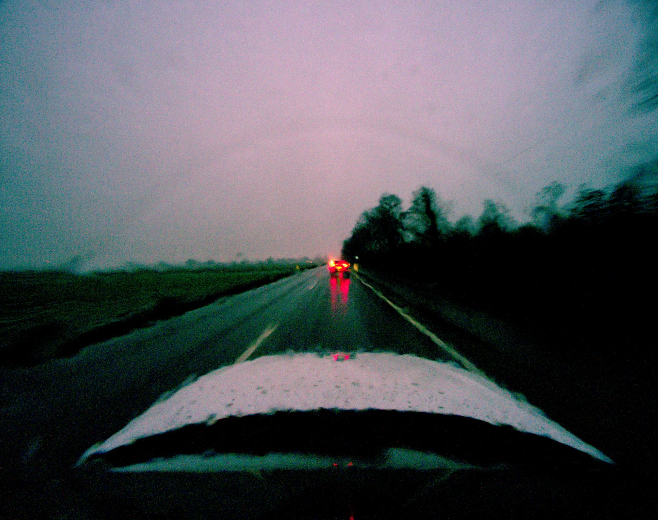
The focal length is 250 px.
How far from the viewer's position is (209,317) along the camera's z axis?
713 cm

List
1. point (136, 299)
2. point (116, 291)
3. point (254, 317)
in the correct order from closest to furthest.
point (254, 317), point (136, 299), point (116, 291)

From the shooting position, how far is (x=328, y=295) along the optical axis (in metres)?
10.5

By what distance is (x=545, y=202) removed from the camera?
36226 mm

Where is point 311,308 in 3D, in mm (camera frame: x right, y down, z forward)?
(-699, 1581, 7933)

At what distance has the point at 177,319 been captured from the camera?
7421mm

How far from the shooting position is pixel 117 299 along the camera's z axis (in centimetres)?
2078

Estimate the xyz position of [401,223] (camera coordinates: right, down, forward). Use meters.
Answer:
(12.24, -6.24, 44.18)

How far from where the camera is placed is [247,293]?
518 inches

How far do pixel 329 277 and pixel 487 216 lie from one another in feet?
123

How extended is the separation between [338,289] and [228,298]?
12916 mm

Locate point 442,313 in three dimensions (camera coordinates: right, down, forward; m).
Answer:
(3.38, 1.70, 7.67)

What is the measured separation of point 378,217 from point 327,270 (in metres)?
23.7

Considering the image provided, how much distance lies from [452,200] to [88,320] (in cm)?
3161

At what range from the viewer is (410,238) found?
74.7ft

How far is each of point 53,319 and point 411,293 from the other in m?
18.7

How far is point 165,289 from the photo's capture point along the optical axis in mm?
28904

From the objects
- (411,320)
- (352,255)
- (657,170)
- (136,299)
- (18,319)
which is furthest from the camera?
(352,255)

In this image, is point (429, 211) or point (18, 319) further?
point (429, 211)

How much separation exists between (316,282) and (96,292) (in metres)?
29.2

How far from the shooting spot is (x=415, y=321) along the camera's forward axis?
239 inches

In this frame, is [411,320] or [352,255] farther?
[352,255]

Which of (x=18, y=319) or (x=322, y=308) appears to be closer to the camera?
(x=322, y=308)
